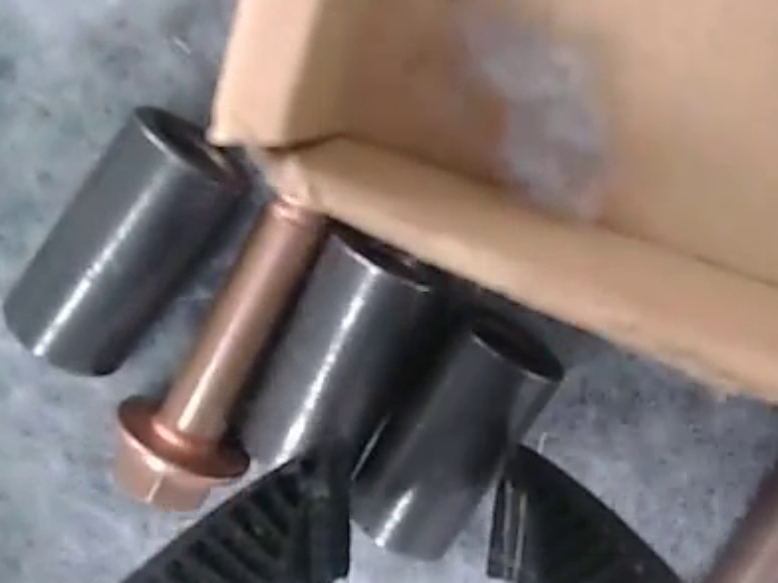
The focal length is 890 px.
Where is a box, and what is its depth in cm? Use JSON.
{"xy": [616, 278], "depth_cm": 10.5}
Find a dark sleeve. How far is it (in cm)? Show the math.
Location: (447, 429)
Edge pixels: (377, 544), (524, 330)
Size in the image = √((524 - 377)² + (544 - 330)²) = 260 px
Real size ≈ 4.0 cm
Distance from the camera = focal length · real size / size in the image = 890 · 4.0 / 260 = 13.7 cm
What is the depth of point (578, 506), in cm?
11.5
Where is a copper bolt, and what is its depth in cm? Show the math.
Location: (209, 377)
Edge pixels: (160, 507), (254, 227)
Size in the image = √((254 - 160)² + (507 - 227)²) = 295 px
Real size ≈ 4.4 cm
Distance from the camera = focal length · real size / size in the image = 890 · 4.4 / 295 = 13.3 cm
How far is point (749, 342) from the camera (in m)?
0.100
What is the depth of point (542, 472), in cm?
12.4
